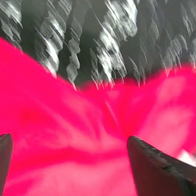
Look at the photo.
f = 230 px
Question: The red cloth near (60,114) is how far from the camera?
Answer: 34.7cm.

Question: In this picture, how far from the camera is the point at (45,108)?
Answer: 33.1cm.

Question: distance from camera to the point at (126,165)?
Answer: 44.0cm.

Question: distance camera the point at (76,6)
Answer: 34.2cm.

